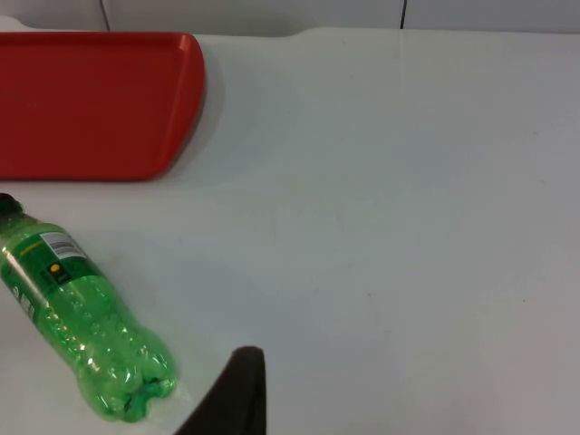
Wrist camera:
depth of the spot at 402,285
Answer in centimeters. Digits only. 46.4
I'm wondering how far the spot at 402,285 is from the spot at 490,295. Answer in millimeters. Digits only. 71
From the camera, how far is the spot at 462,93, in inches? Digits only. 24.8
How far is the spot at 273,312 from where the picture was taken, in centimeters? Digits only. 45.0
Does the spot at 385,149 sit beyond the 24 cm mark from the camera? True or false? true
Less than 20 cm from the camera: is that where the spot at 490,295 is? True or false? false
